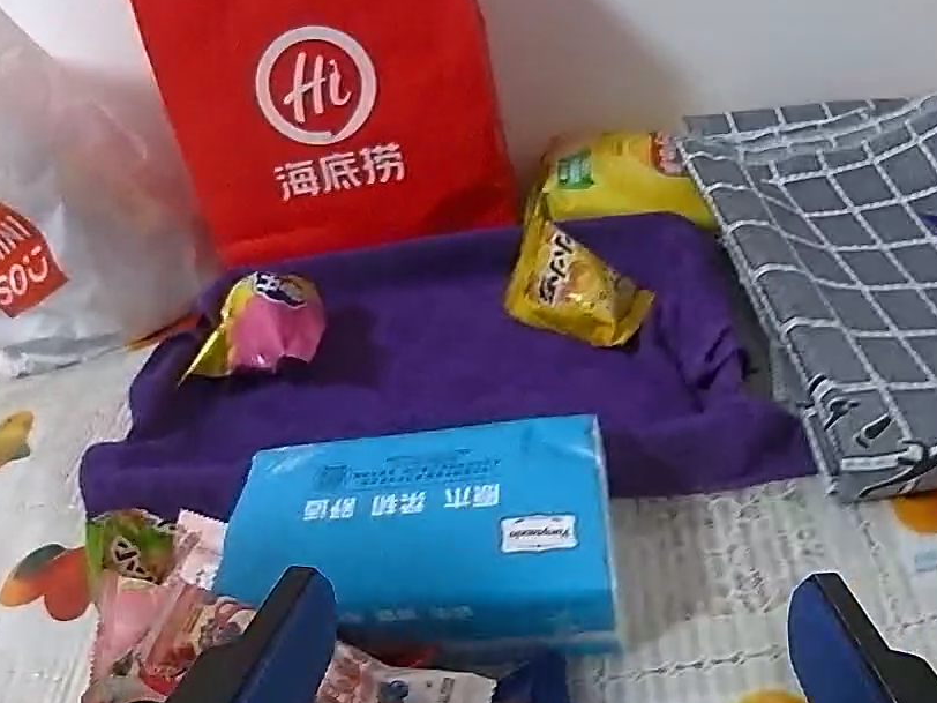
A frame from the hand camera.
Does the grey checked cloth at pixel (870,307) fall inside the left half of the frame?
[A] yes
[B] no
-> [B] no
Suppose the blue pack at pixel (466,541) and the yellow packet at pixel (562,286) traded spots. Would the blue pack then be nearer the camera than the yellow packet at pixel (562,286)?
[A] no
[B] yes
-> [A] no
A scan reads the image's pixels row by row starting from the bottom. Which does it reach first, the yellow packet at pixel (562,286) or the blue pack?
[A] the blue pack
[B] the yellow packet
-> [A] the blue pack
If both were identical tools, which would look larger to this wrist camera, the blue pack or the yellow packet at pixel (562,286)?
[A] the yellow packet
[B] the blue pack
-> [B] the blue pack
